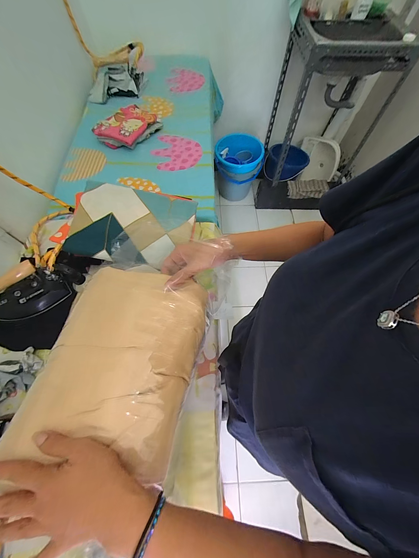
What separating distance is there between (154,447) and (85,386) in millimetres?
122

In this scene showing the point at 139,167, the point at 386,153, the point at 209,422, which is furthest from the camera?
the point at 386,153

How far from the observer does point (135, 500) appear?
213 mm

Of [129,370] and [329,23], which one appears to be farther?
[329,23]

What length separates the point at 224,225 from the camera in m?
1.876

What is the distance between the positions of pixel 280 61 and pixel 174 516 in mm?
2614

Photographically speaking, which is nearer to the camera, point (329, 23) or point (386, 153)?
point (329, 23)

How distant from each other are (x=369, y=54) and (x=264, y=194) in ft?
2.836

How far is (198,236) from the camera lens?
0.708 m

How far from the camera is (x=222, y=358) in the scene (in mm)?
455

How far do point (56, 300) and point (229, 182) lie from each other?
138.8cm

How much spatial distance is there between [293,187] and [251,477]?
186.0cm

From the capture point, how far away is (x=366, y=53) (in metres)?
0.997

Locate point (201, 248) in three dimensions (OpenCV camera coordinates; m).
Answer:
(-0.014, -0.052, 0.364)

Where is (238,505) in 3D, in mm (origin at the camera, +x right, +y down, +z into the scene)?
(131, 1036, 965)

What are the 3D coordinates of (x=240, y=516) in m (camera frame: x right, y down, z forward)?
(0.137, 1.050, 0.935)

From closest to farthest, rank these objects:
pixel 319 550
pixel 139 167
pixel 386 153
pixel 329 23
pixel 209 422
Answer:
pixel 319 550 < pixel 209 422 < pixel 139 167 < pixel 329 23 < pixel 386 153

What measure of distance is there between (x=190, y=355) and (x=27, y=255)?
0.667 m

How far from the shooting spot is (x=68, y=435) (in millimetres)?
263

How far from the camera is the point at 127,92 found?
1.047m

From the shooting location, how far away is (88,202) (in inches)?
22.22

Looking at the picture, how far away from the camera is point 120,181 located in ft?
2.620

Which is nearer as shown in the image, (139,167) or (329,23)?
(139,167)
